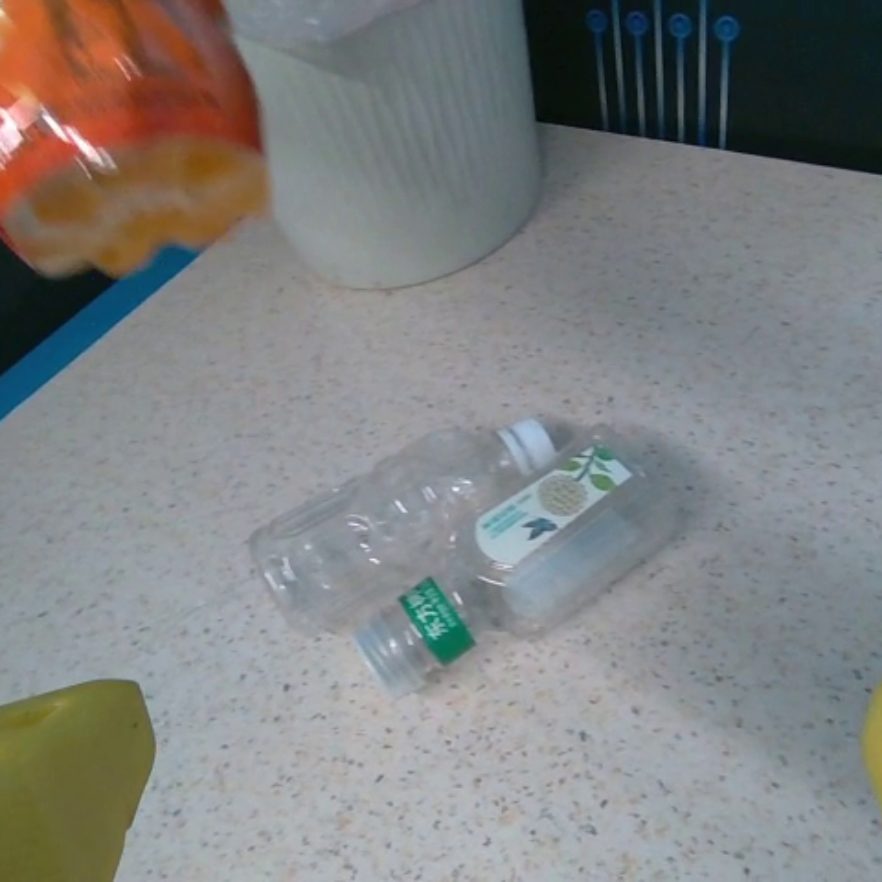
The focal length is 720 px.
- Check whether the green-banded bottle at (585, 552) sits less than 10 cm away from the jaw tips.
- No.
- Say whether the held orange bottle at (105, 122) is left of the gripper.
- Yes.
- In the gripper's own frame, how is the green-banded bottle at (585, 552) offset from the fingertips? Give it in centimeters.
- Right: 4.0 cm, down: 11.6 cm, forward: 20.7 cm.
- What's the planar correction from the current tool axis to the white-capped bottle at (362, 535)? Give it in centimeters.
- Left: 6.5 cm, down: 11.7 cm.
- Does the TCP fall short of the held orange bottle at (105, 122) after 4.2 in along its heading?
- No.
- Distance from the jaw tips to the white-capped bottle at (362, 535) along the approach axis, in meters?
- 0.222 m.
